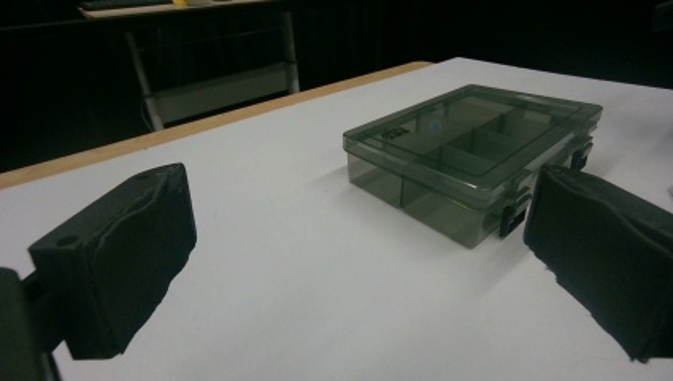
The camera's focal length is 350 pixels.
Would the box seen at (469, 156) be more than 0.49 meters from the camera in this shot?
No

